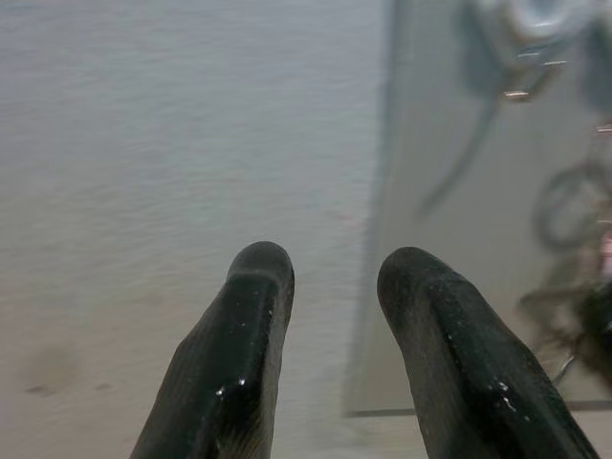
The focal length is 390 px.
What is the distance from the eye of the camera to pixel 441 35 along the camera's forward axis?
150 millimetres

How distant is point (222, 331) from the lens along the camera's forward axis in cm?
6.4

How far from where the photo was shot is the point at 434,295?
0.072 metres

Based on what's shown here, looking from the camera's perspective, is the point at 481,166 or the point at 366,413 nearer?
the point at 481,166

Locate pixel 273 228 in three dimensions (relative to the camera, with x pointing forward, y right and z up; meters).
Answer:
(0.166, -0.015, 0.001)

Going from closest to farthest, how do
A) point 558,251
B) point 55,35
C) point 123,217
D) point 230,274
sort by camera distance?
1. point 230,274
2. point 55,35
3. point 123,217
4. point 558,251

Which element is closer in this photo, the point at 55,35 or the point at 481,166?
the point at 55,35

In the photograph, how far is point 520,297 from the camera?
19.5 cm

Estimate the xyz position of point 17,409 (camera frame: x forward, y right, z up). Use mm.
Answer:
(174, -130, -81)

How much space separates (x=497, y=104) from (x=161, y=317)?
0.170 metres

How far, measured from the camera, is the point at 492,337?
0.063 m

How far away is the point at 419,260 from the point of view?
8.6 cm

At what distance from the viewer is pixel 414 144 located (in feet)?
0.536

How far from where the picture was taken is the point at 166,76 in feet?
0.462

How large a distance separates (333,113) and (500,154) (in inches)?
3.01

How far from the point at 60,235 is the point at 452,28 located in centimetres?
17.3

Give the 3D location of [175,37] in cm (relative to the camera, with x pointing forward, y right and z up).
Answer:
(13.8, -4.7, 6.8)

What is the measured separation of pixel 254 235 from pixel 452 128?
0.095m

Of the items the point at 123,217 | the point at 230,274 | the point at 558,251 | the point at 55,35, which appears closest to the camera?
the point at 230,274

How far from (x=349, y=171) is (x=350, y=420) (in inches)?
5.22

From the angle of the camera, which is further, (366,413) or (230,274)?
(366,413)

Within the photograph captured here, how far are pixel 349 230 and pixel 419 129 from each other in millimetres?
52

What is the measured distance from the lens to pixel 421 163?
0.166m
